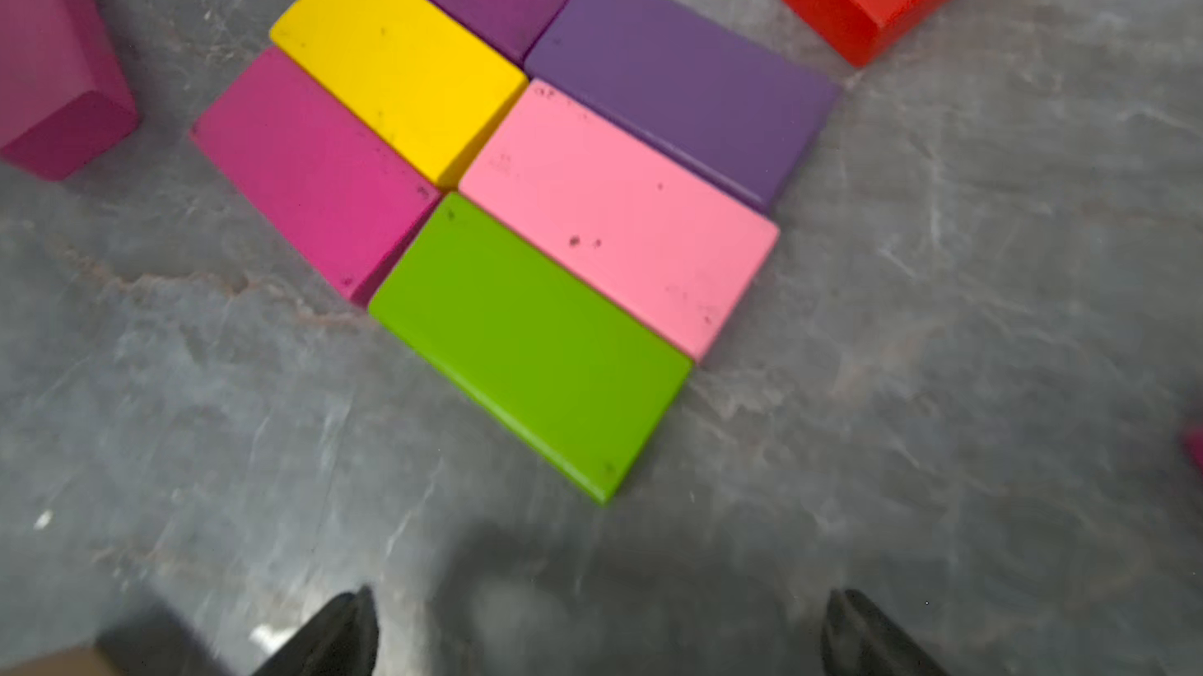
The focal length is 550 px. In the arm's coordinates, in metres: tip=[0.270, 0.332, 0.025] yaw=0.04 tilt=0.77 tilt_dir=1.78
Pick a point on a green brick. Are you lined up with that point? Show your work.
Green brick: pixel (532, 341)
Spot straight below the gripper: (612, 605)
Error right in the image ≈ -0.013 m
Error up in the image ≈ 0.046 m
Image right, in the arm's axes = (cos(yaw), sin(yaw)) = (cos(0.04), sin(0.04)) = (0.999, 0.040)
Image up, in the arm's axes = (-sin(yaw), cos(yaw)) = (-0.040, 0.999)
Move = error right × image right + error up × image up = -0.013 × (0.999, 0.040) + 0.046 × (-0.040, 0.999) = (-0.015, 0.045) m
Goal = tip + move = (0.270, 0.332) + (-0.015, 0.045) = (0.255, 0.377) m
Length of the move = √((-0.015)² + 0.045²) = 0.047 m
Lined up (within 0.02 m)? 0.047 ≥ 0.02, so no
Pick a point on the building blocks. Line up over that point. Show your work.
Building blocks: pixel (621, 213)
Spot straight below the gripper: (612, 605)
Error right in the image ≈ 0.004 m
Error up in the image ≈ 0.069 m
Image right, in the arm's axes = (cos(yaw), sin(yaw)) = (cos(0.04), sin(0.04)) = (0.999, 0.040)
Image up, in the arm's axes = (-sin(yaw), cos(yaw)) = (-0.040, 0.999)
Move = error right × image right + error up × image up = 0.004 × (0.999, 0.040) + 0.069 × (-0.040, 0.999) = (0.001, 0.069) m
Goal = tip + move = (0.270, 0.332) + (0.001, 0.069) = (0.271, 0.401) m
Length of the move = √(0.001² + 0.069²) = 0.069 m
Already lined up (within 0.02 m)? 0.069 ≥ 0.02, so no
